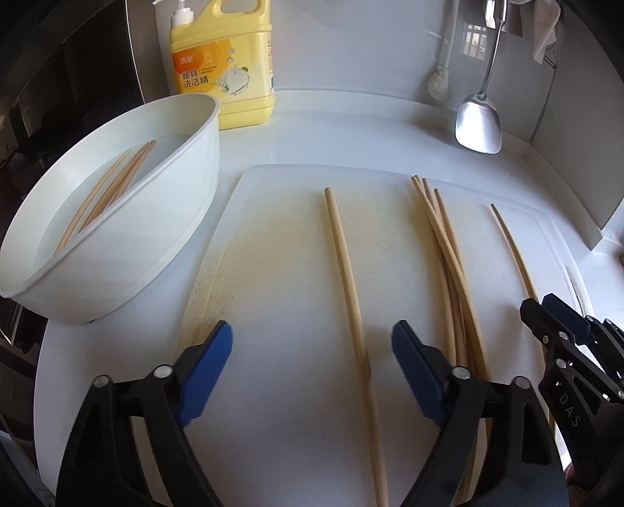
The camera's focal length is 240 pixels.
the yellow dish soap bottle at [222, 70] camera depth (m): 0.216
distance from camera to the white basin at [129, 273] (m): 0.115
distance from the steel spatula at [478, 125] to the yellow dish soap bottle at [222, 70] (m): 0.369
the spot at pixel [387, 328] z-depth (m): 0.121
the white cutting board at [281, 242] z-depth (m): 0.156
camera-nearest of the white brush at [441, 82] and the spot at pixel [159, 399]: spot at pixel [159, 399]
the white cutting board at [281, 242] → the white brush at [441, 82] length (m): 0.372
